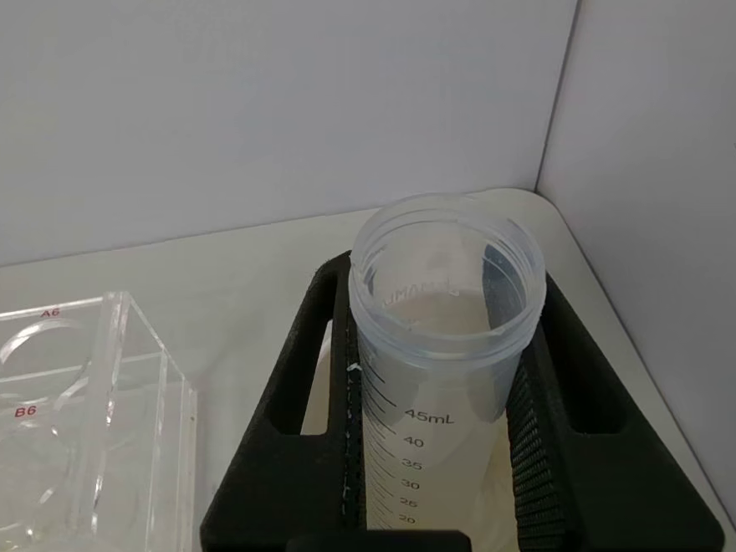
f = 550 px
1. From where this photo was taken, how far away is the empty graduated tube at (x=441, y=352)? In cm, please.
About 8.9 cm from the camera.
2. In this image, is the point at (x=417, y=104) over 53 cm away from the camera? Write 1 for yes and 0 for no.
0
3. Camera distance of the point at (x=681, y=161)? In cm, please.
19.1 cm.
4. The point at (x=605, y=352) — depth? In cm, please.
Roughly 24.1 cm.
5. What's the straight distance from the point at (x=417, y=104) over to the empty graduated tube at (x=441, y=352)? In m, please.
Around 0.200 m, point to point.
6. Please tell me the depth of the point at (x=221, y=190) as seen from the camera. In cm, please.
It's 28.4 cm away.
